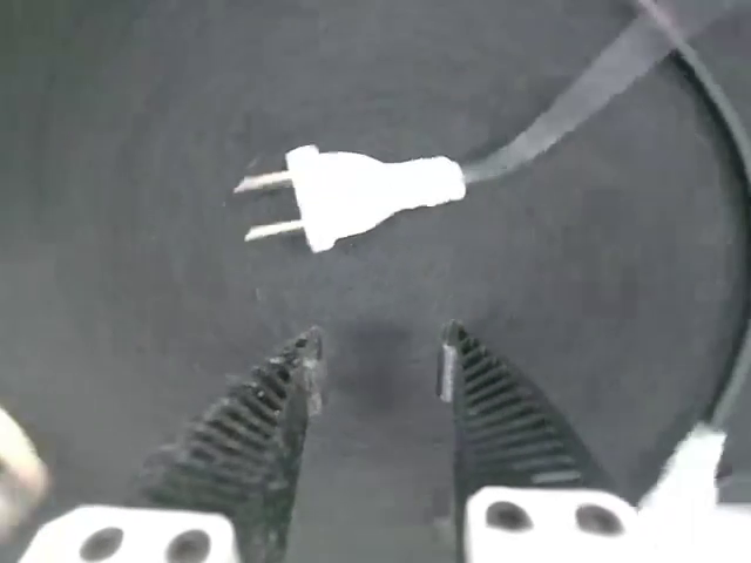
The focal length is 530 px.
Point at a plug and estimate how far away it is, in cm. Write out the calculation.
Pixel: (347, 192)
Opposite edges: (333, 153), (364, 232)
Span in pixels = sqrt((364 - 333)**2 + (232 - 153)**2) = 85 px
Physical span ~ 2.2 cm
Distance = focal length * physical span / span in pixels = 530 * 2.2 / 85 = 13.7 cm
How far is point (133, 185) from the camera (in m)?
0.137
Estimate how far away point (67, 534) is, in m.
0.071
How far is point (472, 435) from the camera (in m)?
0.095
